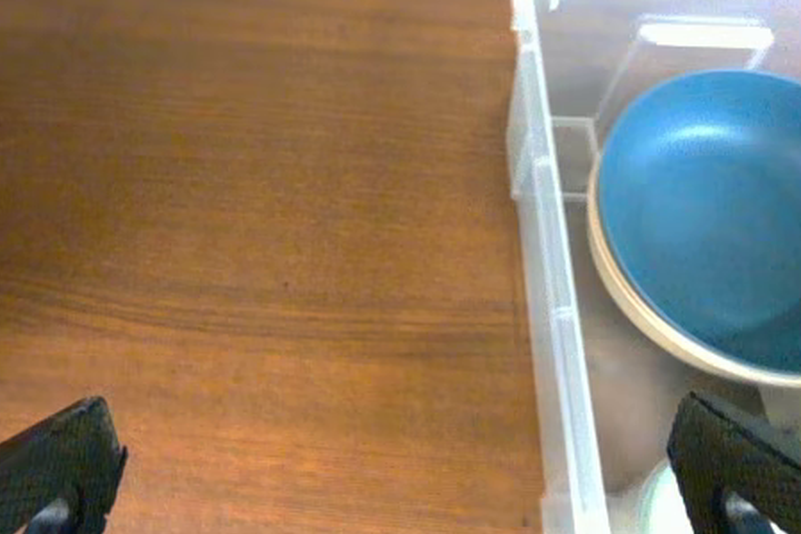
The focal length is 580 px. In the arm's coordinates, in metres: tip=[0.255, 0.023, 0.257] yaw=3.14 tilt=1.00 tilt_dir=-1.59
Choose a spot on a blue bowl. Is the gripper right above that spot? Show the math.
Blue bowl: at (766, 213)
Spot straight below the gripper: (387, 528)
Gap right in the image ≈ 0.259 m
Gap up in the image ≈ 0.192 m
Image right, in the arm's axes = (cos(yaw), sin(yaw)) = (cos(3.14), sin(3.14)) = (-1.000, 0.002)
Image up, in the arm's axes = (-sin(yaw), cos(yaw)) = (-0.002, -1.000)
Move = gap right × image right + gap up × image up = 0.259 × (-1.000, 0.002) + 0.192 × (-0.002, -1.000) = (-0.259, -0.191) m
Goal = tip + move = (0.255, 0.023) + (-0.259, -0.191) = (-0.004, -0.168) m
Length of the move = √((-0.259)² + (-0.191)²) = 0.322 m
Lined up (within 0.02 m)? 0.322 ≥ 0.02, so no
